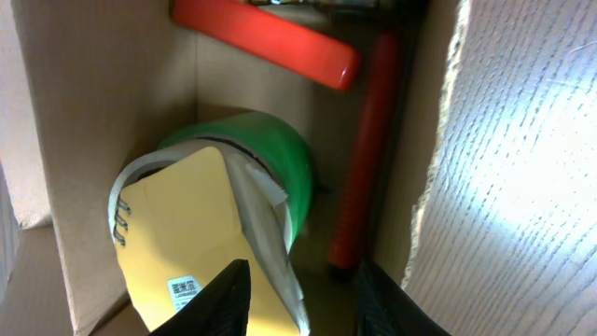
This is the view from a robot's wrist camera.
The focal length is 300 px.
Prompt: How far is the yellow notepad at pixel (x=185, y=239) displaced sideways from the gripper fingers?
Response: left by 4.5 cm

